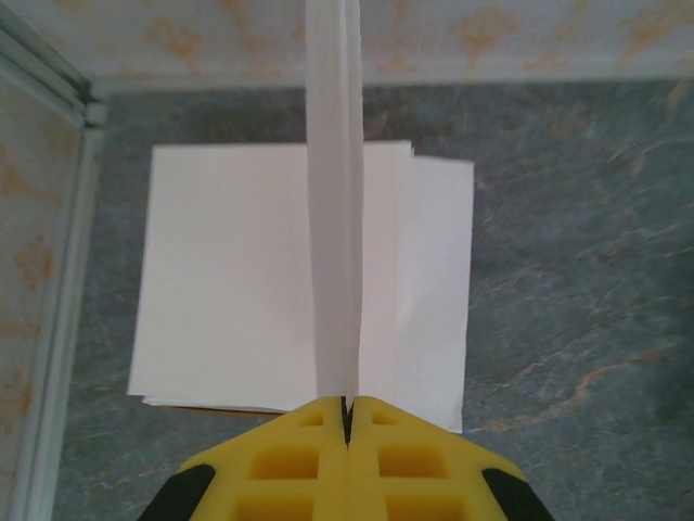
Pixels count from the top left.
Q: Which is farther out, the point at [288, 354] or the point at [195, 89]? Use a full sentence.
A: Seen from the camera, of the point at [288, 354] and the point at [195, 89] the further one is the point at [195, 89].
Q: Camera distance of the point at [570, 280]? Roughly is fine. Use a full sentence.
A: From where the picture was taken, the point at [570, 280] is about 0.36 metres away.
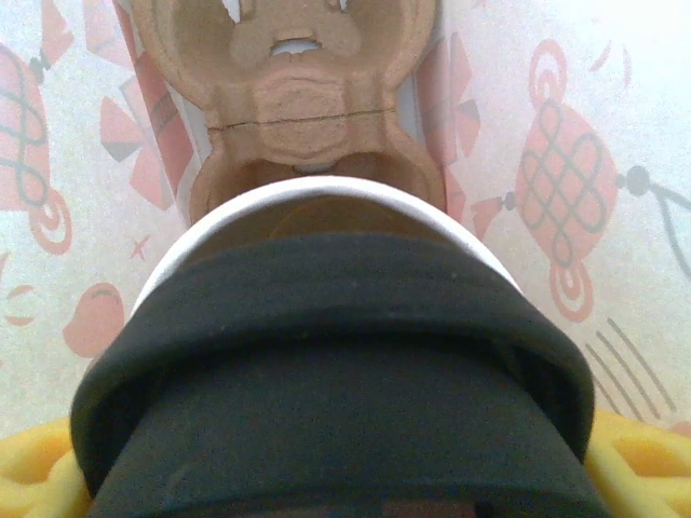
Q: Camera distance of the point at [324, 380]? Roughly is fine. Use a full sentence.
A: From where the picture was taken, the point at [324, 380] is about 0.05 metres away.
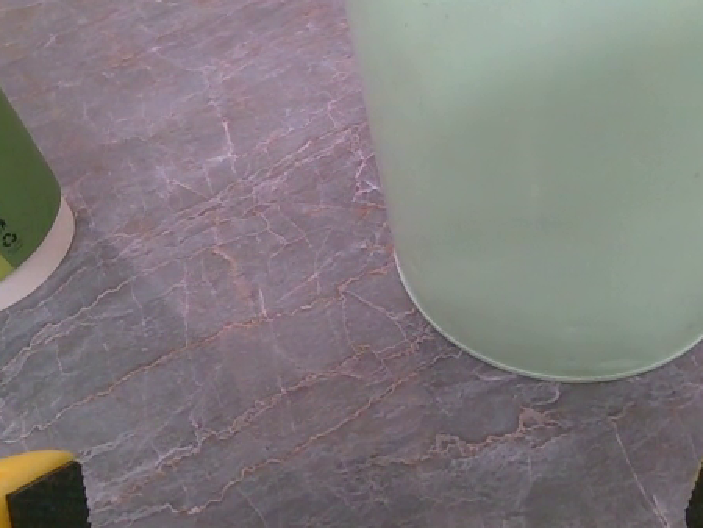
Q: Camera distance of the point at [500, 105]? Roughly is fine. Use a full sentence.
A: From where the picture was taken, the point at [500, 105] is about 0.10 metres away.
